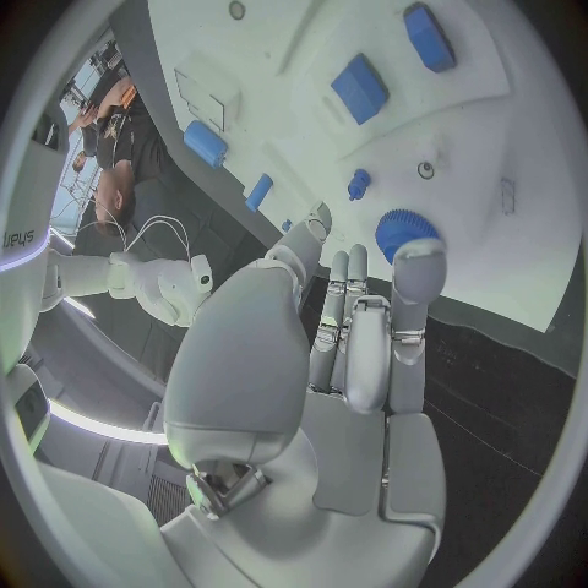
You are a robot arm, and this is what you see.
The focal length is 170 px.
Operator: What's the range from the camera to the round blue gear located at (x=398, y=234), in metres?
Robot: Somewhere near 0.121 metres.
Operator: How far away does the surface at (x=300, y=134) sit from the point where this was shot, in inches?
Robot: Roughly 4.5 inches.
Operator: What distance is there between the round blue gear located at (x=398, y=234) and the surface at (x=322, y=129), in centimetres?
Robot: They're about 9.0 centimetres apart.
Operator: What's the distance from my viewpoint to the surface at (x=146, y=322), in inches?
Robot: Approximately 44.0 inches.
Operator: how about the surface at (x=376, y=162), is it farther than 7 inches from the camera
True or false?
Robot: false
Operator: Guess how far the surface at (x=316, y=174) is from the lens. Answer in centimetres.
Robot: That's 14.8 centimetres.
